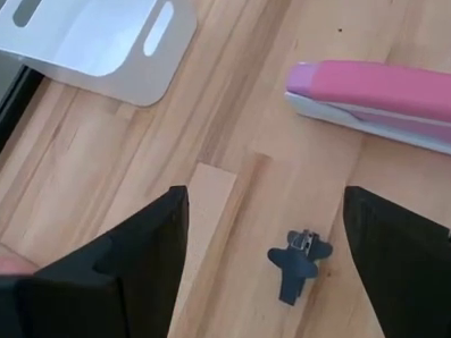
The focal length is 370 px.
**Is the small dark blue staple remover located at the right of the gripper, in this picture?
(a) No (b) Yes**
b

**How much more forward travel do the fingers need to be level with the small dark blue staple remover?
(a) 11.4 centimetres (b) 30.3 centimetres (c) 18.6 centimetres (d) 7.0 centimetres**
a

